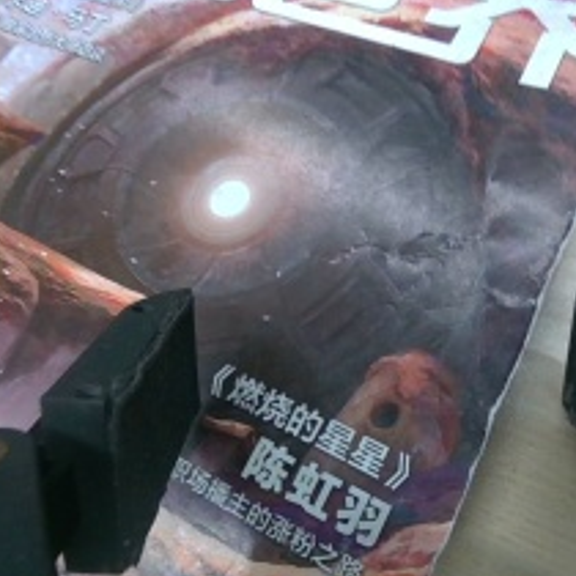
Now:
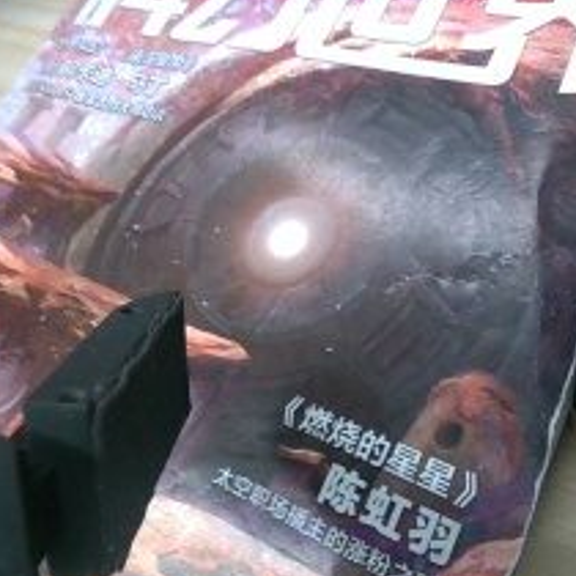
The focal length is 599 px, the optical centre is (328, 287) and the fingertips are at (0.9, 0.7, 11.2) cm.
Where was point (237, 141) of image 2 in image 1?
[182, 91]
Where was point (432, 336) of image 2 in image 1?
[374, 311]
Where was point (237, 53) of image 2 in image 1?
out of view
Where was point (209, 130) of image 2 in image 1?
[152, 76]
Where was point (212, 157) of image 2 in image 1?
[154, 105]
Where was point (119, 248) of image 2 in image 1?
[41, 193]
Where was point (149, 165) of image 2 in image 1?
[82, 107]
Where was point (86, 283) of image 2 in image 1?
[0, 229]
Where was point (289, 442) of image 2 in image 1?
[216, 413]
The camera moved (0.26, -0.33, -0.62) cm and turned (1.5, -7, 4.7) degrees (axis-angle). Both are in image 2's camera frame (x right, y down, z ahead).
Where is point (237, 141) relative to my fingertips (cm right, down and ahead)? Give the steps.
Match in image 1: (182, 91)
Lens distortion: small
With the camera's turn undone = (182, 91) rotated by (-1.5, 7, -4.7) degrees = (244, 122)
Parallax in y = 122 - 141 = -19 px
Pixels from centre = 122 - 287 = -165 px
Depth = (focal length × move down - pixels from centre × move ahead) / parallax = (599 × (-0.33) - (-165) × (-0.62)) / (-19) = (-197.67 - 102.3) / (-19) = -299.97 / (-19) = 15.8 cm
Right of the camera = (x - centre x) × depth / focal length = (237 - 328) × 15.8 / 599 = -2.4 cm
Down from the camera = (y - centre y) × depth / focal length = (141 - 287) × 15.8 / 599 = -3.9 cm
Offset = (right, down, depth) - fingertips = (-2.4, -3.9, 15.8) - (0.9, 0.7, 11.2) = (-3.3, -4.6, 4.6) cm
Is that point where the fingertips would close? no
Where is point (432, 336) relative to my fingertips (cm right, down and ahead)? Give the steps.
Match in image 1: (374, 311)
Lens distortion: small
With the camera's turn undone = (374, 311) rotated by (-1.5, 7, -4.7) degrees = (451, 320)
Parallax in x = 451 - 432 = 19 px
Pixels from centre = 451 - 328 = 123 px
Depth = (focal length × move right - pixels from centre × move ahead) / parallax = (599 × 0.26 - 123 × (-0.62)) / 19 = (155.74 - (-76.26)) / 19 = 232 / 19 = 12.2 cm
Right of the camera = (x - centre x) × depth / focal length = (432 - 328) × 12.2 / 599 = 2.1 cm
Down from the camera = (y - centre y) × depth / focal length = (336 - 287) × 12.2 / 599 = 1.0 cm
Offset = (right, down, depth) - fingertips = (2.1, 1.0, 12.2) - (0.9, 0.7, 11.2) = (1.2, 0.3, 1.0) cm
Is that point where the fingertips would close? maybe
